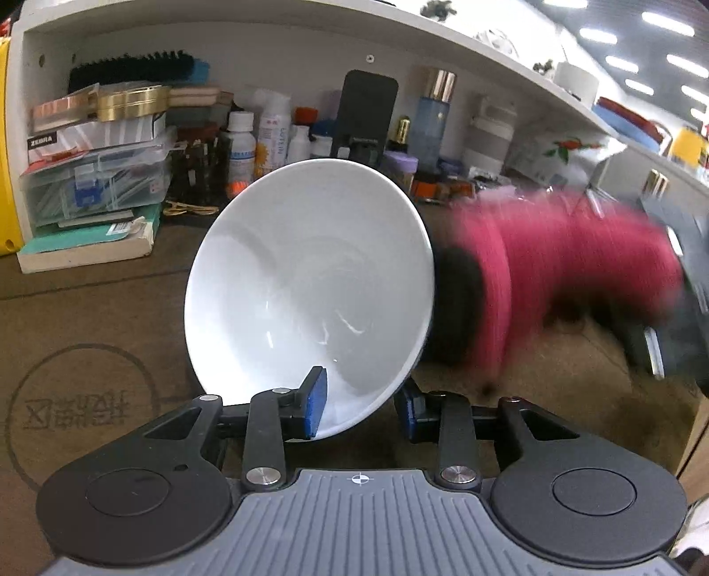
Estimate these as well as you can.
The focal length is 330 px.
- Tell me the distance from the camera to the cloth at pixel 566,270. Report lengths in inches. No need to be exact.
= 4
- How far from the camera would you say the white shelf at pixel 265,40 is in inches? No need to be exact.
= 13
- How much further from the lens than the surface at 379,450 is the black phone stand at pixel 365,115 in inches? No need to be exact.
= 7
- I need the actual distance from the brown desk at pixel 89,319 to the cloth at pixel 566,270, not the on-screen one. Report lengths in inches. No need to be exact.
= 11
